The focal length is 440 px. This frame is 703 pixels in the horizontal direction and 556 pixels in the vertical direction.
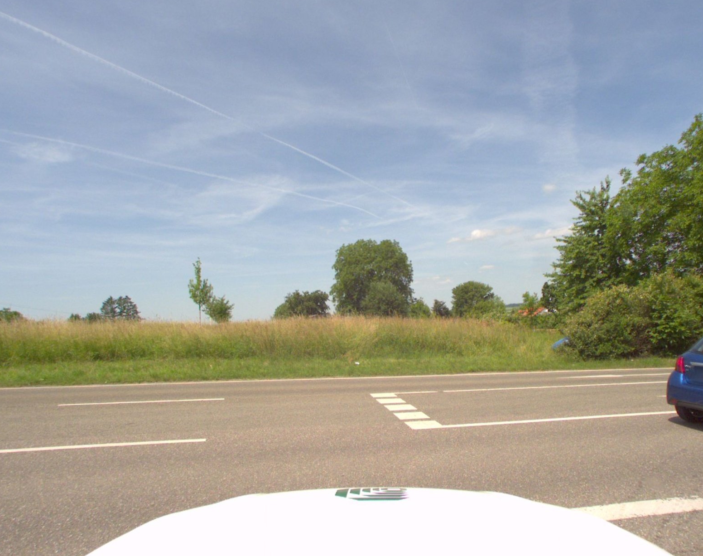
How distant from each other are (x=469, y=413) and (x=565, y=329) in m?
10.1

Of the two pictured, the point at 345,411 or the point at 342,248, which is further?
the point at 342,248

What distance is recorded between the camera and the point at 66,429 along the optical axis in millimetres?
6148

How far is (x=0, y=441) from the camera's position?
5.59 m

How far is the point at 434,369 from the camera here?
12.9 metres

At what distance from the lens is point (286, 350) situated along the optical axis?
46.6 feet

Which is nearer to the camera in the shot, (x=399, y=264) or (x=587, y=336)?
(x=587, y=336)

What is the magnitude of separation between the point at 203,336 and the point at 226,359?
1.17 metres

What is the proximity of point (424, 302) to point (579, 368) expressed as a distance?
54.3 m

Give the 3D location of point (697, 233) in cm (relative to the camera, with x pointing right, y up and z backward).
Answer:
(1425, 179, -1787)

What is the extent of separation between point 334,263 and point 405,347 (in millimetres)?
64170

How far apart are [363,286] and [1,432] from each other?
6871cm

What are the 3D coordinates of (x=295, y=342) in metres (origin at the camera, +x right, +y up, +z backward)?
(-1.83, -2.12, -14.43)

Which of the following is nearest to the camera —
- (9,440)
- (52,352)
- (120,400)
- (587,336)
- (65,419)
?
(9,440)

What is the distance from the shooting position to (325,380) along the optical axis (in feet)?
37.1

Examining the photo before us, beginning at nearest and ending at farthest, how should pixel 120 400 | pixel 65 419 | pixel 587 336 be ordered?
1. pixel 65 419
2. pixel 120 400
3. pixel 587 336

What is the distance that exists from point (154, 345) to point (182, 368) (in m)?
1.94

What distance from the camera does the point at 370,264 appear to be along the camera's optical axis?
244 feet

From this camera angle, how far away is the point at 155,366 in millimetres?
12680

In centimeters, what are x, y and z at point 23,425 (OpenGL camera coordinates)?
(-477, -213, -638)

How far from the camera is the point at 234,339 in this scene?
14236 mm

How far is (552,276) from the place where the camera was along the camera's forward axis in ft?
84.8

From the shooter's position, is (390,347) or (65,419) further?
(390,347)
